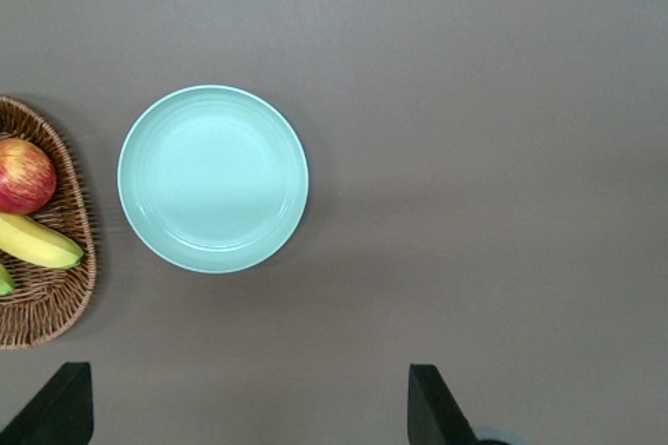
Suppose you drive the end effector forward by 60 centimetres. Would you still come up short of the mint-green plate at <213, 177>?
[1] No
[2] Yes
[1] No
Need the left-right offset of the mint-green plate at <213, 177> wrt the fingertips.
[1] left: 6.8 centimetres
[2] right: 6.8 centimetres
[1] left: 6.8 centimetres
